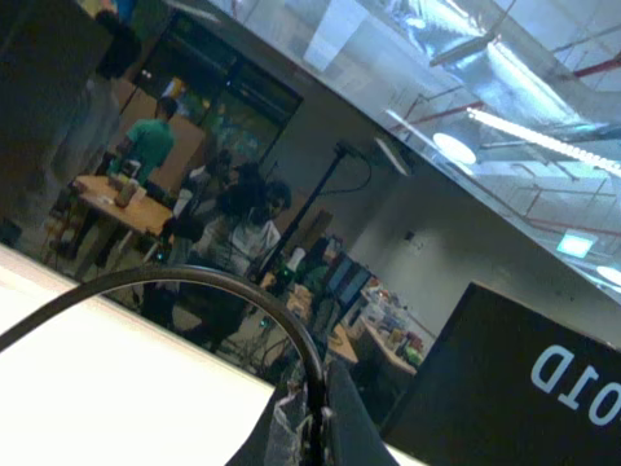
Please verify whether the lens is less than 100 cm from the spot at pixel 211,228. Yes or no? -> no
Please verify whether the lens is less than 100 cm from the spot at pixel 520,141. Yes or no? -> no
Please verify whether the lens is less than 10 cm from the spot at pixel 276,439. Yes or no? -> yes
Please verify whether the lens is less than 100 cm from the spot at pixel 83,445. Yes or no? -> yes
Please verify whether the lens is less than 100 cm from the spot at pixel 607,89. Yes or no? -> no
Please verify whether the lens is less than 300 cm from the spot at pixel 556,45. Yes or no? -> yes
